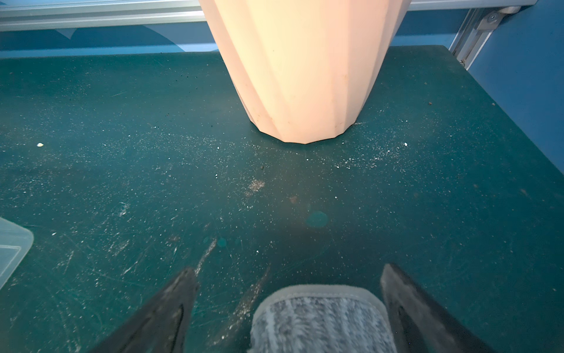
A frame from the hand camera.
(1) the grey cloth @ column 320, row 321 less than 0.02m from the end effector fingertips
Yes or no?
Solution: no
